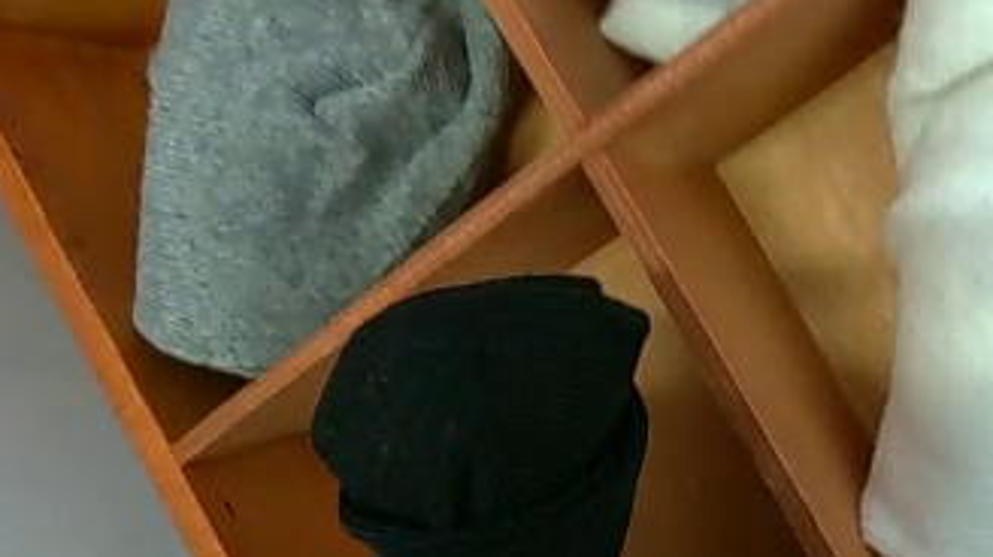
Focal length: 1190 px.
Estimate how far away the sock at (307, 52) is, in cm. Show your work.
True size ≈ 5.1 cm
Edges: (164, 25), (506, 91)
Size in the image = sqrt((506 - 164)^2 + (91 - 25)^2) = 348 px
Distance from the camera = focal length * true size / size in the image = 1190 * 5.1 / 348 = 17.4 cm
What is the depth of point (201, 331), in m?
0.17
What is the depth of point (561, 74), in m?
0.15
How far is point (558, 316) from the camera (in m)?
0.11
